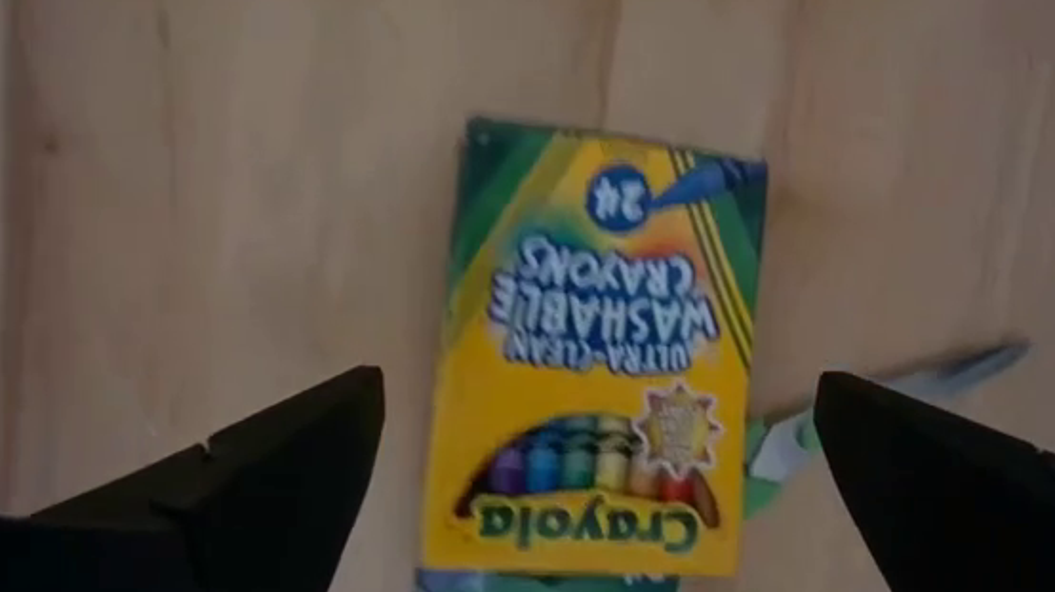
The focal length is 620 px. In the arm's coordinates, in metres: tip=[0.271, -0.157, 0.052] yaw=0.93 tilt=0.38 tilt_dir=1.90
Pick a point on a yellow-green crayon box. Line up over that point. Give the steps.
Yellow-green crayon box: at (583, 474)
Going straight down, the gripper lands at: (558, 368)
Gap right in the picture ≈ 0.006 m
Gap up in the picture ≈ -0.026 m
Picture right, in the arm's axes = (cos(yaw), sin(yaw)) = (cos(0.93), sin(0.93)) = (0.598, 0.802)
Picture up, in the arm's axes = (-sin(yaw), cos(yaw)) = (-0.802, 0.598)
Move = gap right × picture right + gap up × picture up = 0.006 × (0.598, 0.802) + (-0.026) × (-0.802, 0.598) = (0.024, -0.011) m
New position = tip + move = (0.271, -0.157) + (0.024, -0.011) = (0.295, -0.168) m
Length of the move = √(0.024² + (-0.011)²) = 0.026 m
Lined up before the move (within 0.02 m)? 0.026 ≥ 0.02, so no
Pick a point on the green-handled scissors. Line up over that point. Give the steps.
Green-handled scissors: at (783, 440)
Going straight down, the gripper lands at: (558, 368)
Gap right in the picture ≈ 0.083 m
Gap up in the picture ≈ -0.032 m
Picture right, in the arm's axes = (cos(yaw), sin(yaw)) = (cos(0.93), sin(0.93)) = (0.598, 0.802)
Picture up, in the arm's axes = (-sin(yaw), cos(yaw)) = (-0.802, 0.598)
Move = gap right × picture right + gap up × picture up = 0.083 × (0.598, 0.802) + (-0.032) × (-0.802, 0.598) = (0.075, 0.047) m
New position = tip + move = (0.271, -0.157) + (0.075, 0.047) = (0.346, -0.110) m
Length of the move = √(0.075² + 0.047²) = 0.089 m
Lined up before the move (within 0.02 m)? 0.089 ≥ 0.02, so no
